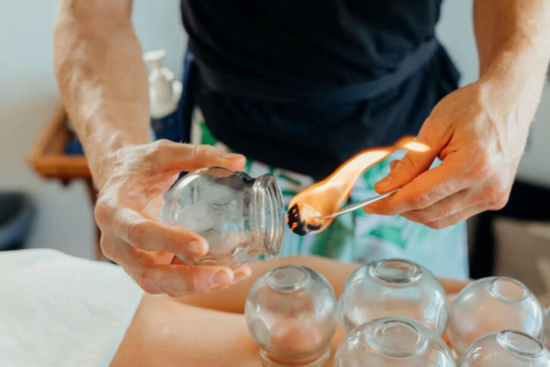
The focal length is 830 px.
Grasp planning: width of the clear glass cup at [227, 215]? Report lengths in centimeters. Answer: 6.5 centimeters
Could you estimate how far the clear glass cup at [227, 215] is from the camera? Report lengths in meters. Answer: 0.557 meters
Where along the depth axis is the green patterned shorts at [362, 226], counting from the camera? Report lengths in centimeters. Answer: 77.9 centimeters
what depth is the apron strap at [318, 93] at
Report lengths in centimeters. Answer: 76.1 centimeters
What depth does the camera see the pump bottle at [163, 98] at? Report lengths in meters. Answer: 1.152 meters
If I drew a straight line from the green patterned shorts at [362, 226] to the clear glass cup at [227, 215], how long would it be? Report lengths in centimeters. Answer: 25.1 centimeters
